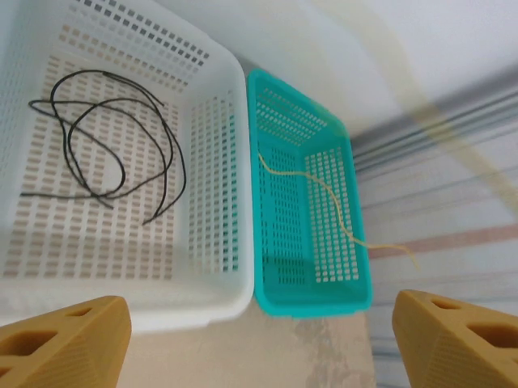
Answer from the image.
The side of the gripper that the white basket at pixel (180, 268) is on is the left.
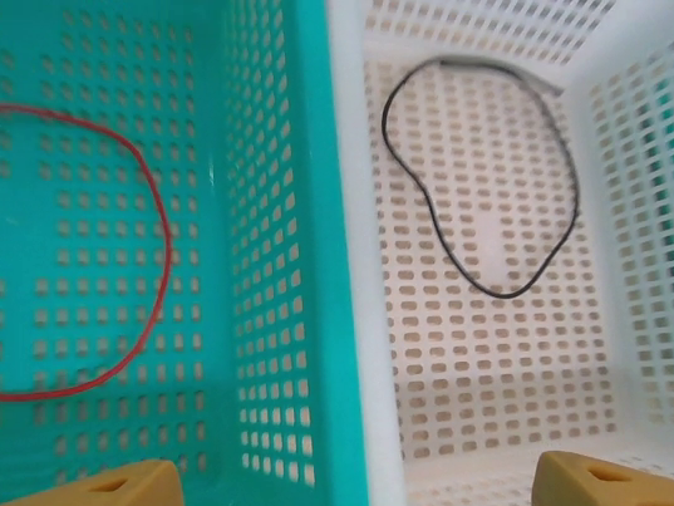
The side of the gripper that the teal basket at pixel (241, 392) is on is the left.
